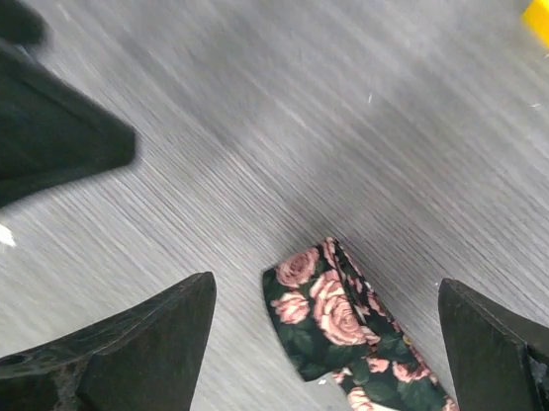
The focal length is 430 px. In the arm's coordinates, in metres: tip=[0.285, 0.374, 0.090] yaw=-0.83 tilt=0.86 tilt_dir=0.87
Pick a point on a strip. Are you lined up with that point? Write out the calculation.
Strip: pixel (342, 336)
Where the gripper would land if it went straight down: (335, 276)
Gap right in the picture ≈ 0.004 m
Gap up in the picture ≈ -0.025 m
Picture right, in the arm's axes = (cos(yaw), sin(yaw)) = (cos(-0.83), sin(-0.83)) = (0.675, -0.738)
Picture up, in the arm's axes = (-sin(yaw), cos(yaw)) = (0.738, 0.675)
Move = gap right × picture right + gap up × picture up = 0.004 × (0.675, -0.738) + (-0.025) × (0.738, 0.675) = (-0.016, -0.020) m
Goal = tip + move = (0.285, 0.374) + (-0.016, -0.020) = (0.269, 0.354) m
Length of the move = √((-0.016)² + (-0.020)²) = 0.026 m
Lined up (within 0.02 m)? 0.026 ≥ 0.02, so no
